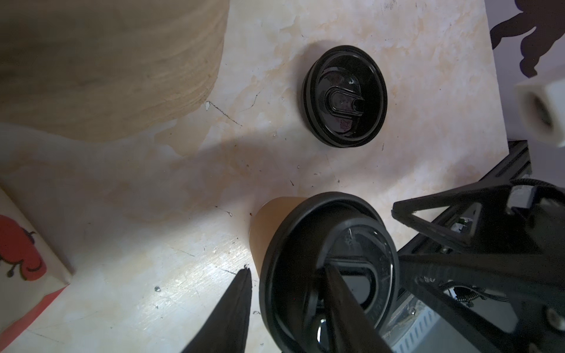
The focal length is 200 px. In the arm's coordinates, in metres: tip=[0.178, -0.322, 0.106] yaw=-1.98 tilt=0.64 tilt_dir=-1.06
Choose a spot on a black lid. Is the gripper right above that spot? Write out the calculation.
Black lid: pixel (290, 244)
Where the gripper would land: (284, 281)
Gap right in the picture ≈ 0.006 m
Gap up in the picture ≈ 0.014 m
Picture right, in the arm's axes = (cos(yaw), sin(yaw)) = (cos(-1.98), sin(-1.98)) = (-0.398, -0.917)
Picture up, in the arm's axes = (-sin(yaw), cos(yaw)) = (0.917, -0.398)
Move = gap right · picture right + gap up · picture up = 0.006 · (-0.398, -0.917) + 0.014 · (0.917, -0.398) = (0.010, -0.011) m
Goal = tip + move = (0.178, -0.322) + (0.010, -0.011) = (0.188, -0.333) m
Length of the move = √(0.010² + (-0.011)²) = 0.015 m
Lined up (within 0.02 m)? 0.015 < 0.02, so yes
